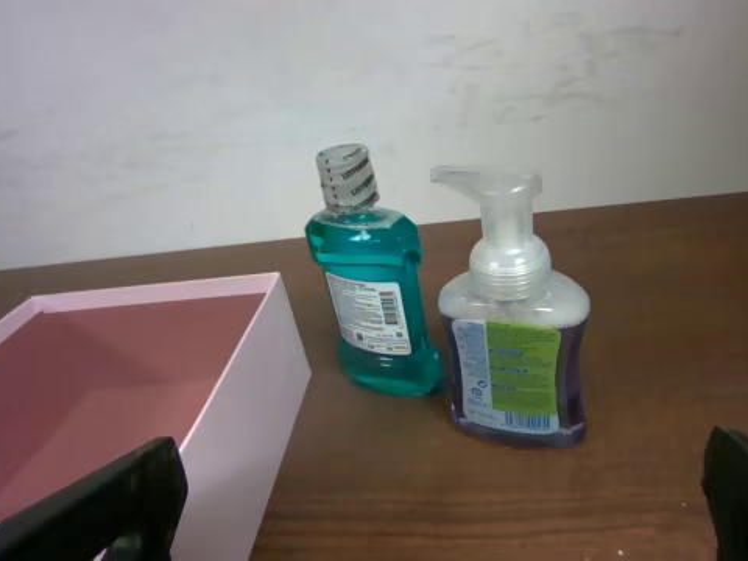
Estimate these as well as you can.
Is the teal bottle at (x=362, y=236) at a distance of more than 0.1 meters from the gripper's fingertips, in a straight line?
[A] Yes
[B] No
Answer:
A
To widen the gripper's gap from the small white bottle at (x=515, y=306), is a move to the left or to the right needed?
[A] right
[B] left
Answer:
B
